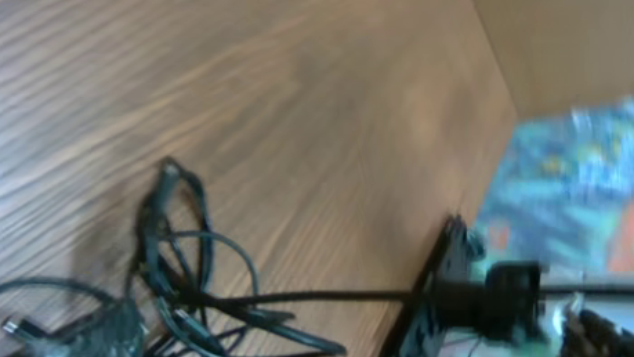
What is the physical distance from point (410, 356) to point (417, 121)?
0.320 metres

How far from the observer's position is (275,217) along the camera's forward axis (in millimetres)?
441

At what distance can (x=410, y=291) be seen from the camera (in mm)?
582

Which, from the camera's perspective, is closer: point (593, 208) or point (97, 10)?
point (97, 10)

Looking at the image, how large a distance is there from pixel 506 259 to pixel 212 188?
3.443 feet

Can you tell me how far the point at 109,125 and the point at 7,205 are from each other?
0.084 metres

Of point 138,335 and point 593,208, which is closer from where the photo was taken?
point 138,335

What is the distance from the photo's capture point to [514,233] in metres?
1.150

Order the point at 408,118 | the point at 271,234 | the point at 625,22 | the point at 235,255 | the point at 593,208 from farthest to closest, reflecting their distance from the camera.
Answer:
the point at 593,208
the point at 625,22
the point at 408,118
the point at 271,234
the point at 235,255

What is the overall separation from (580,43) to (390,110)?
18.48 inches

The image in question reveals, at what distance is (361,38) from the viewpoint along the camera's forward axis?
577 millimetres

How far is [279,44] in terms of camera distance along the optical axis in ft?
1.557

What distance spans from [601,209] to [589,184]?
0.236 feet

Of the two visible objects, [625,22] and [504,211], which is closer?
[625,22]

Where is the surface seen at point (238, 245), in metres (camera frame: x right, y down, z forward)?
(-0.069, 0.059, 0.408)

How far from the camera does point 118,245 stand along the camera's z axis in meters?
0.338

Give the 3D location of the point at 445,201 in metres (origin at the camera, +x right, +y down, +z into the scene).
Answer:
(0.196, 0.035, 0.673)

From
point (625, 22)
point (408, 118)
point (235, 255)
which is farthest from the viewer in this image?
point (625, 22)

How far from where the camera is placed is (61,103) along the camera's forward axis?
324mm

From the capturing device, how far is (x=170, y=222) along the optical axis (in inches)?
14.46

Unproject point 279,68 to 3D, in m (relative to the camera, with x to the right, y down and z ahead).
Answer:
(-0.038, -0.115, 0.470)

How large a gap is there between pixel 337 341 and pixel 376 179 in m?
0.196

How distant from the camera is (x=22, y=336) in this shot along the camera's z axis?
0.961ft
